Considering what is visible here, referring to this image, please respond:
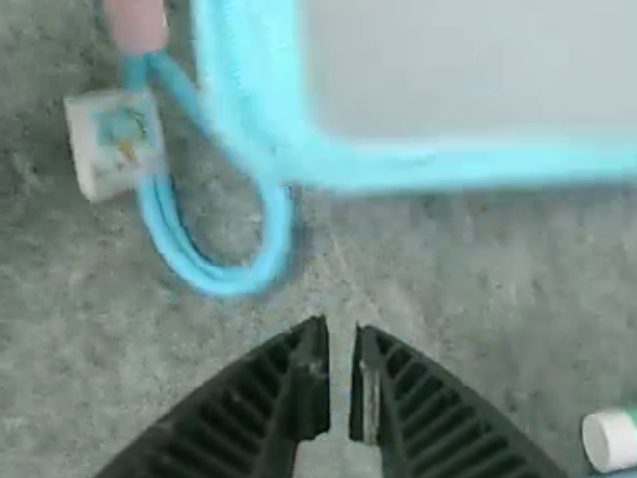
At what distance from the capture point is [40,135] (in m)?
0.249

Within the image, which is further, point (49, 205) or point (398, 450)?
point (49, 205)

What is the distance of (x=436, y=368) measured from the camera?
11.7cm

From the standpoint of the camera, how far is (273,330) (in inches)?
9.97

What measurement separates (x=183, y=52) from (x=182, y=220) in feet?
0.187

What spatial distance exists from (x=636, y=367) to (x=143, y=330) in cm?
17.7

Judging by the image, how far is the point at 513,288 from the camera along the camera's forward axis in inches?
10.53

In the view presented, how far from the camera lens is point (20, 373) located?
0.241m

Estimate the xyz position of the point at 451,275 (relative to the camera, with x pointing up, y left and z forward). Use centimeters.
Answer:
(-1.3, -4.7, 26.4)

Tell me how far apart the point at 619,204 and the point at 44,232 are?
0.203 m

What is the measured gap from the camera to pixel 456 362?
261 millimetres

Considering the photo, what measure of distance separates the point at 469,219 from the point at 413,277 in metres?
0.030

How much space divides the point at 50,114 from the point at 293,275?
0.093 m

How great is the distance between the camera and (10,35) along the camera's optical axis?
251 millimetres

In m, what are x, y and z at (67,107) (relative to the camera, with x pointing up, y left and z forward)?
(0.042, 0.080, 0.250)

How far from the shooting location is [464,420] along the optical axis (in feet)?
0.350

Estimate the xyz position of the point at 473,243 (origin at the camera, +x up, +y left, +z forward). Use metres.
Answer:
(-0.002, -0.056, 0.267)

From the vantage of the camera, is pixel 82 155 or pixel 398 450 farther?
pixel 82 155

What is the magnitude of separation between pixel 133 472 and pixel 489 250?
0.194 metres

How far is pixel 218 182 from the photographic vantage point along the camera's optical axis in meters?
0.255

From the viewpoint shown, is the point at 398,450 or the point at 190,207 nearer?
the point at 398,450
